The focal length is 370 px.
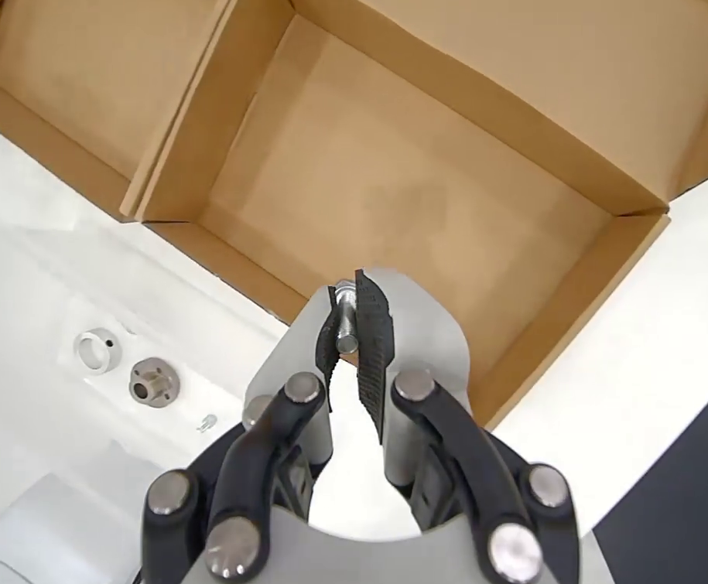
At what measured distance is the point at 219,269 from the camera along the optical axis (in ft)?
0.988

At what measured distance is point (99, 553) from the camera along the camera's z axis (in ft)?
1.387

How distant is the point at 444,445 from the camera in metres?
0.072

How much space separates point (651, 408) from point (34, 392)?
67.6 centimetres

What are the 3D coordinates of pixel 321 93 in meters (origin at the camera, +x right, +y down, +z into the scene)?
(-0.030, -0.166, 0.312)

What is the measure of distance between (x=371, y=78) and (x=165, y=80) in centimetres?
19.1

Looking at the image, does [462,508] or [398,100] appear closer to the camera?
[462,508]

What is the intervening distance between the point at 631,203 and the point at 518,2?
15.8 cm

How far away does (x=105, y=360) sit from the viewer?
0.410 meters

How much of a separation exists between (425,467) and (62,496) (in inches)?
22.84

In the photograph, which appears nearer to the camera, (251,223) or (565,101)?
(565,101)

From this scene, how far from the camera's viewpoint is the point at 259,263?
0.353 meters

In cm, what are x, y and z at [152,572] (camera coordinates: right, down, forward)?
(-3.4, 4.6, 6.0)

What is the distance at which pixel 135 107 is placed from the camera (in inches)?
14.00

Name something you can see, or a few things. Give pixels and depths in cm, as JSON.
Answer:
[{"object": "bolt", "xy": [342, 326], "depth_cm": 12.4}]

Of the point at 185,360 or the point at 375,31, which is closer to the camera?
the point at 375,31

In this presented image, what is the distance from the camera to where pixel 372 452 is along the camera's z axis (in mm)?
372

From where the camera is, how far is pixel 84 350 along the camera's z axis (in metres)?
0.419
